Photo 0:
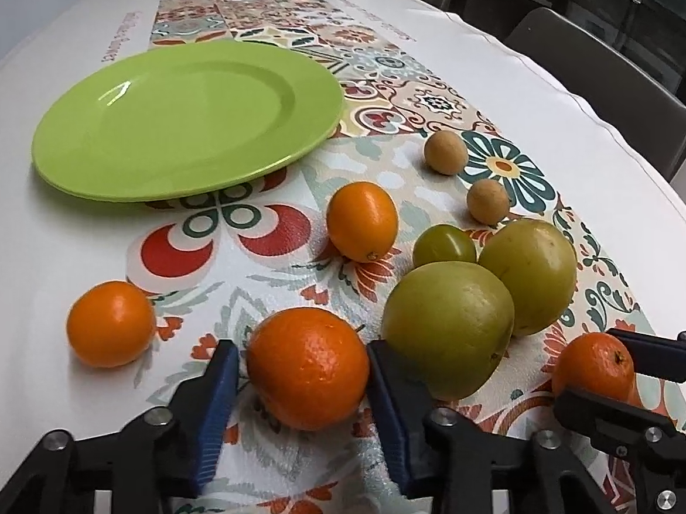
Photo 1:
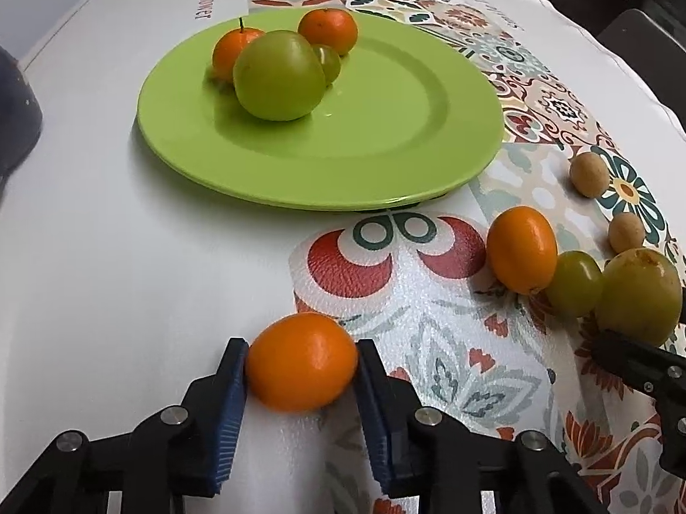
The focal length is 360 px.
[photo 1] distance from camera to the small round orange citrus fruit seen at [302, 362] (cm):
10.0
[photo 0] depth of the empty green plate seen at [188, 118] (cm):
22.5
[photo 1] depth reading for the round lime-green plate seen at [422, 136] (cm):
17.9
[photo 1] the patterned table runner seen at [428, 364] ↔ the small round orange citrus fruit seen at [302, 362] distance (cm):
5.5
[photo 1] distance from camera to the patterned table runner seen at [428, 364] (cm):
12.6
